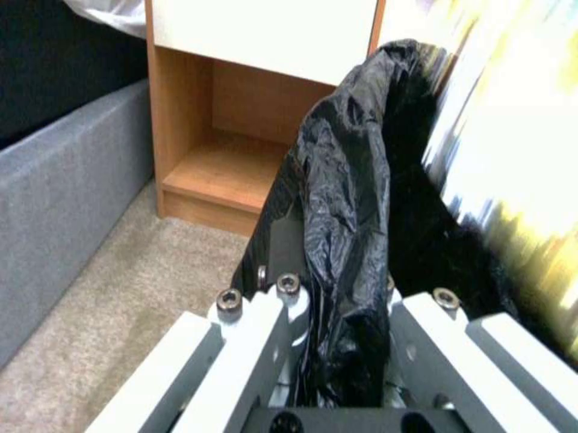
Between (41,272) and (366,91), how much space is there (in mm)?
499

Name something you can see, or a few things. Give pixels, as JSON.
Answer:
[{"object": "black bag", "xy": [347, 198]}]

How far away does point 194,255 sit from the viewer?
58.3 centimetres

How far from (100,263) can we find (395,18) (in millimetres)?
589

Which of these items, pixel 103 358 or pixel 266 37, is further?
pixel 266 37

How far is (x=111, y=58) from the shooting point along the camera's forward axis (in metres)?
0.55

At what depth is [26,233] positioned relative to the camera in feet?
1.28

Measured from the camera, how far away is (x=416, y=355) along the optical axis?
0.08m

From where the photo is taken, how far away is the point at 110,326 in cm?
44.3

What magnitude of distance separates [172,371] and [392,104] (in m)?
0.14

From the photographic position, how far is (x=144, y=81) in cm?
66.9

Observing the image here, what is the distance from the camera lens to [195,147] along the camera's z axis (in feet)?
2.46

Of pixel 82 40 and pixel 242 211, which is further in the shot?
pixel 242 211

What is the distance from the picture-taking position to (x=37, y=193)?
0.40m

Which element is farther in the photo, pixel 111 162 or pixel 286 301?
pixel 111 162

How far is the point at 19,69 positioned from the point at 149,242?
288 millimetres

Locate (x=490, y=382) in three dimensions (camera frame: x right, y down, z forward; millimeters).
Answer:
(43, 26, 61)

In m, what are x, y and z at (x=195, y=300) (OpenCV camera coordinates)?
(-0.161, 0.110, 0.506)
